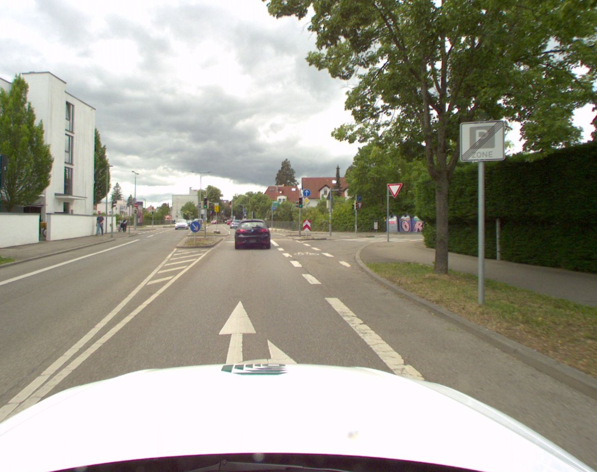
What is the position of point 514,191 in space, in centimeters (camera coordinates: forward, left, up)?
(1149, -574, 122)

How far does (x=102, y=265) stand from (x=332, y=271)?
743 centimetres

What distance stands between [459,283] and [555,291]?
4.94ft

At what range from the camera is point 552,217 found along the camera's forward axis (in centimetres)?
1059

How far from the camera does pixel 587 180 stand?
30.7ft

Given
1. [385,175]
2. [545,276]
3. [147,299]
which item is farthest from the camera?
[385,175]

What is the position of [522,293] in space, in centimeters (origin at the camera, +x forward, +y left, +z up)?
(753, -384, -97)

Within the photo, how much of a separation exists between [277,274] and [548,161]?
7.16m

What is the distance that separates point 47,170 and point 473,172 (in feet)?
77.5

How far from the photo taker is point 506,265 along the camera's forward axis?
11.3m

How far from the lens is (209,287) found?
838 cm

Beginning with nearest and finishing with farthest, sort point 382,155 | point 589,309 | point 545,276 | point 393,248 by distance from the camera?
point 589,309
point 545,276
point 382,155
point 393,248

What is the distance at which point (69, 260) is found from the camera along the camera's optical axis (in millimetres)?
13577

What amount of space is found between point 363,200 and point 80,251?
29.0 metres

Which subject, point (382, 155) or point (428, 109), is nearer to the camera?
point (428, 109)

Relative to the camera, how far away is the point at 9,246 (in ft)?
57.5

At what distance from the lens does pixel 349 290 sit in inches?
327

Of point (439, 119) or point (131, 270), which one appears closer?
point (439, 119)

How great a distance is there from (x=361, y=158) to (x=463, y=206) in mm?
27237

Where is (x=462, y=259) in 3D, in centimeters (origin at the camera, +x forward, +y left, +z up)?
(1306, -498, -67)

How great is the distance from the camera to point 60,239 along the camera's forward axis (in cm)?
2337

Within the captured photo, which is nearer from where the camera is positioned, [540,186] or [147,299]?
[147,299]

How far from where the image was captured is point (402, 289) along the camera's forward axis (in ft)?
26.1
